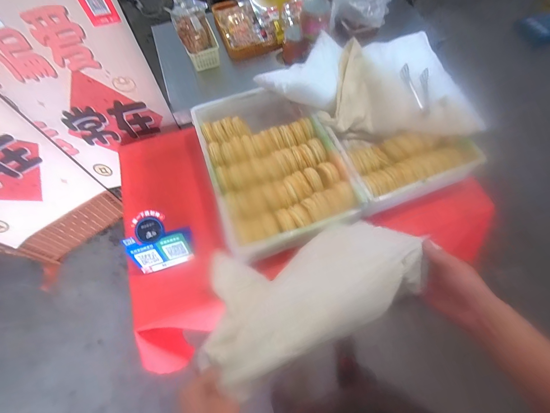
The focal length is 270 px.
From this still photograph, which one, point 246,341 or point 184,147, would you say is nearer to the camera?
point 246,341

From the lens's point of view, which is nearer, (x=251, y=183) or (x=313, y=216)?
(x=313, y=216)

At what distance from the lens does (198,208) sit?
96.7cm

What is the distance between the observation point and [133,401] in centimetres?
148.1

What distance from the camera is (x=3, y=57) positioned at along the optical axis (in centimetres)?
80.6

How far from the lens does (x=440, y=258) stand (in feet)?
1.452

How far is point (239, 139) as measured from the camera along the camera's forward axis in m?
0.929

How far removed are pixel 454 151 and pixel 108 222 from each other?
1.778 meters

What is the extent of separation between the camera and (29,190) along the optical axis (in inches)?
47.68

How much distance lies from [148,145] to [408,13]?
1638mm

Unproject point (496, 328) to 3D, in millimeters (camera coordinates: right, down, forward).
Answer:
(320, 176, 389)

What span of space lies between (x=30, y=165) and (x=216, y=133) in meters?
0.840

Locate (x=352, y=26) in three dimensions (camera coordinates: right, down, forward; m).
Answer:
(0.337, -0.780, 1.168)

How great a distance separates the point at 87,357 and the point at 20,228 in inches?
31.12

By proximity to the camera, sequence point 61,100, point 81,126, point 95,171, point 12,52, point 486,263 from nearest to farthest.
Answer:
point 12,52 → point 61,100 → point 81,126 → point 95,171 → point 486,263

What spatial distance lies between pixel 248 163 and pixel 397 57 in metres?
0.706

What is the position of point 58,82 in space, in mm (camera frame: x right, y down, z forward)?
(-723, -415, 902)

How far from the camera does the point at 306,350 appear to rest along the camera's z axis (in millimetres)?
397

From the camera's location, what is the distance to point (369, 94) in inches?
39.10

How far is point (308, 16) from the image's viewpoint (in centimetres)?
102.0

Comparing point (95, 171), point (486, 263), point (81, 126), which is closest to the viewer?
point (81, 126)

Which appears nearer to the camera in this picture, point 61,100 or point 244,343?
point 244,343

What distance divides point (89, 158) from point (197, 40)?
720 millimetres
